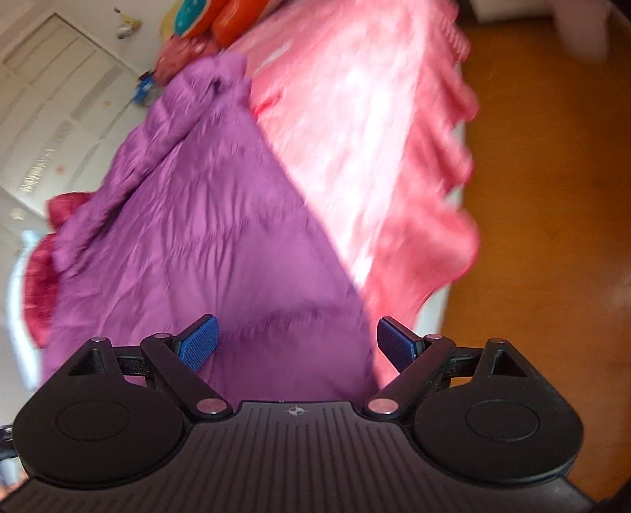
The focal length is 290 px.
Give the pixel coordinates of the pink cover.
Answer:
(375, 138)

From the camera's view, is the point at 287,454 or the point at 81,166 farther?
the point at 81,166

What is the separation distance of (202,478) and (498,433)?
5.9 centimetres

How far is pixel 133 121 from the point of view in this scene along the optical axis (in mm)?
2260

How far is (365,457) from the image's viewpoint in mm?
46

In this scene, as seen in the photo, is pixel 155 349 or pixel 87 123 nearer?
pixel 155 349

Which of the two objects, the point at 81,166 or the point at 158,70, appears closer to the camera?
the point at 158,70

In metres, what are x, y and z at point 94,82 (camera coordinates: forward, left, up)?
(1.870, 2.033, 1.657)

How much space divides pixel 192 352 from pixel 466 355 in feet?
0.316

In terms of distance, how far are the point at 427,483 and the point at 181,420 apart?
5.0 centimetres

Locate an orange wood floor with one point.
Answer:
(544, 197)

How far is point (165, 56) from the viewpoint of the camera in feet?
4.577

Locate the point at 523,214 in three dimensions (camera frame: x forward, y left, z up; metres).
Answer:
(0.625, -0.573, 0.111)

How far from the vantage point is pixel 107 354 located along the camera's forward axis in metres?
0.069

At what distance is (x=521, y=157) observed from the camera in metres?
0.611

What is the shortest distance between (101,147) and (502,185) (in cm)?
289.5

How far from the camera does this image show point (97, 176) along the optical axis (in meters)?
2.054

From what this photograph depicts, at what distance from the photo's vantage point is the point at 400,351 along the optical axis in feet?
0.341

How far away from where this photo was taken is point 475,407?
52mm
